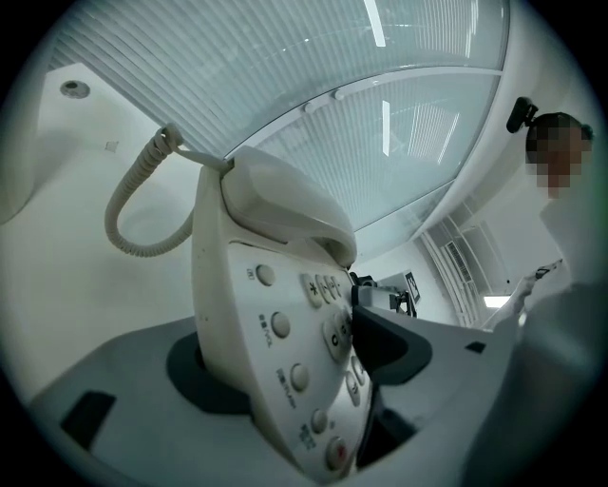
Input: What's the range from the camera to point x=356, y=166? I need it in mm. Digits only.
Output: 608
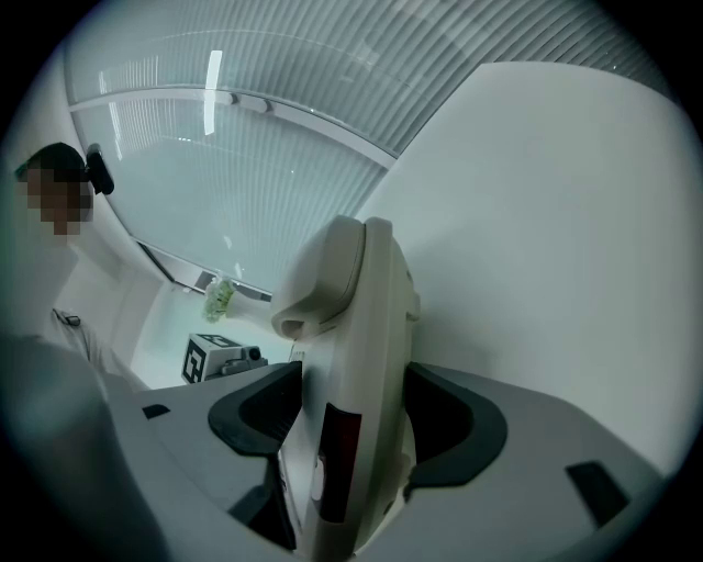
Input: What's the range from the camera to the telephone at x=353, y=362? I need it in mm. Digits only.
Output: 60
